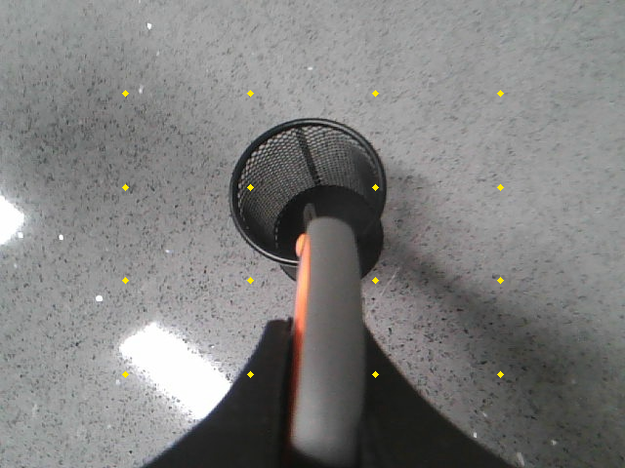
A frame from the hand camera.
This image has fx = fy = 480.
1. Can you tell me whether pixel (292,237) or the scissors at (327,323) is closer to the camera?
The scissors at (327,323)
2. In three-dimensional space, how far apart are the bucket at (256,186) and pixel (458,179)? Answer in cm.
Around 15.4 centimetres
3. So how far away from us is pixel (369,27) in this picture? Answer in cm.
Around 41.0 centimetres
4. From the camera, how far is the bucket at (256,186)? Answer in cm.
Around 30.0 centimetres
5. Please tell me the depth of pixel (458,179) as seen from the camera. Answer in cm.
Around 35.6 centimetres
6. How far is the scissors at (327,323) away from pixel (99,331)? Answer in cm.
Around 32.5 centimetres
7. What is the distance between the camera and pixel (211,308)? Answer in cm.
Around 34.8 centimetres
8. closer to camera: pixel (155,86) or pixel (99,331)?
Pixel (99,331)
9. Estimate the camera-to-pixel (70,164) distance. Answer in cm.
Around 40.4 centimetres
